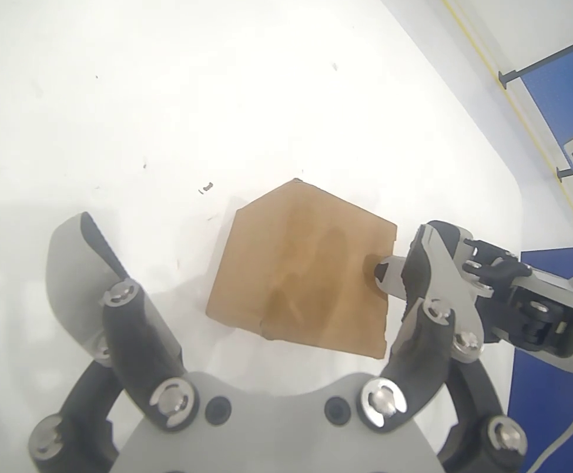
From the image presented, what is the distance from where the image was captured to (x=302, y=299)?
5.52 inches

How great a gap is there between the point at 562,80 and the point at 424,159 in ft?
10.61

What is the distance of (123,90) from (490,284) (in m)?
0.25

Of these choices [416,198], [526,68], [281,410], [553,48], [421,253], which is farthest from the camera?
[526,68]

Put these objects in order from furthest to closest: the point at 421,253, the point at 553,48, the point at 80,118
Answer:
1. the point at 553,48
2. the point at 80,118
3. the point at 421,253

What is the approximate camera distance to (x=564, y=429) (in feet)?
1.26

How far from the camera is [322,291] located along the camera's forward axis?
0.481ft

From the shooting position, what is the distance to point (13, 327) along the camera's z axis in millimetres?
138

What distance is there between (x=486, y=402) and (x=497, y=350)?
43.6 centimetres

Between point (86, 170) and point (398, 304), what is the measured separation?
0.29 meters

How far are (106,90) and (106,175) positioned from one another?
0.193 ft

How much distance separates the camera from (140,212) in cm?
17.7

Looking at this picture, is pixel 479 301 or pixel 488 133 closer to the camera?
pixel 479 301

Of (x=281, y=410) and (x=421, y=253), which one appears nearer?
(x=281, y=410)

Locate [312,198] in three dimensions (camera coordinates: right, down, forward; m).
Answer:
(0.014, -0.020, 0.149)

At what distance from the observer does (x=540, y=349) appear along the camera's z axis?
145 mm

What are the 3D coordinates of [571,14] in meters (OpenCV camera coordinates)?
(2.206, -1.690, 1.846)

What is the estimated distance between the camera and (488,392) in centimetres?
7.5

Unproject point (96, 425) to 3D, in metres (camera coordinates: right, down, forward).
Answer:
(-0.050, 0.050, 0.073)

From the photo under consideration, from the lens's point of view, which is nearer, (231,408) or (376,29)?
(231,408)

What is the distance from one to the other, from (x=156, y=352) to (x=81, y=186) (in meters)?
0.14

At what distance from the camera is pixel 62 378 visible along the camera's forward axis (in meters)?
0.15

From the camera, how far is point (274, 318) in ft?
0.43
